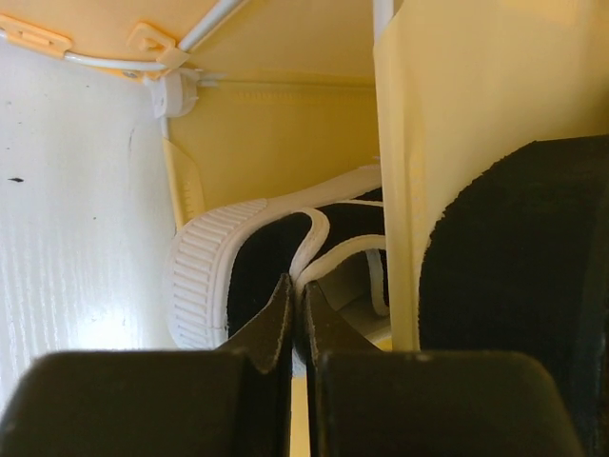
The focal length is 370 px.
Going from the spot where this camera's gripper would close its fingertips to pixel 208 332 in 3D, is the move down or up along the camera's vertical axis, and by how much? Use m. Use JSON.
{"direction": "down", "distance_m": 0.020}

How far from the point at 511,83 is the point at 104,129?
0.584ft

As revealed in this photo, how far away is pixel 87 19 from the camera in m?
0.126

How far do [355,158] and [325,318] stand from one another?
0.200 meters

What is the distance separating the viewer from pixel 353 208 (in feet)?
0.531

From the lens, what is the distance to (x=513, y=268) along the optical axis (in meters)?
0.073

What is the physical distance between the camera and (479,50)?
0.088 metres

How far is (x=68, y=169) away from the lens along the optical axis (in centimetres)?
17.7

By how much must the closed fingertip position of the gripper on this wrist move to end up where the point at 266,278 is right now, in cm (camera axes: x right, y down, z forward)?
(-1.3, -0.1, 0.3)

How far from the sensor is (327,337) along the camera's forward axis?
8.5 cm

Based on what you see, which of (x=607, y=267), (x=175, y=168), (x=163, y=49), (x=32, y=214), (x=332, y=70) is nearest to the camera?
(x=607, y=267)

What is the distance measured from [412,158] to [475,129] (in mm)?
24

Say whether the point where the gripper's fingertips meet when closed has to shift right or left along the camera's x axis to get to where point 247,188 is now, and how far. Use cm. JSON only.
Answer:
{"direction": "left", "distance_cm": 3.2}

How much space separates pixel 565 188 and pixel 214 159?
0.178m

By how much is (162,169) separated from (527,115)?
0.563 feet

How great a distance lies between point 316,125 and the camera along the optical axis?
257mm

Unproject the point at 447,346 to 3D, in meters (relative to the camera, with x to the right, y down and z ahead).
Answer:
(0.031, 0.025, 0.078)

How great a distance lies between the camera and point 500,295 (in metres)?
0.073

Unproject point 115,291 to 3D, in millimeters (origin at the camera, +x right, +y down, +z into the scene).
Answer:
(-98, 33, 194)

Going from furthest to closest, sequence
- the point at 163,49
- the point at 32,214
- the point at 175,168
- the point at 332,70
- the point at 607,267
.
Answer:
the point at 332,70
the point at 175,168
the point at 32,214
the point at 163,49
the point at 607,267

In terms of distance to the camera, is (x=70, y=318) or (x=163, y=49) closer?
(x=163, y=49)

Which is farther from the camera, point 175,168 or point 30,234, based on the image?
point 175,168

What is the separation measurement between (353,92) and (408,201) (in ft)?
0.703

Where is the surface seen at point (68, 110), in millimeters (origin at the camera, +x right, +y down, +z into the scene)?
(-112, -56, 175)

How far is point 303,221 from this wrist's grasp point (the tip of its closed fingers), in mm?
24

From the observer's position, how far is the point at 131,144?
19.2cm
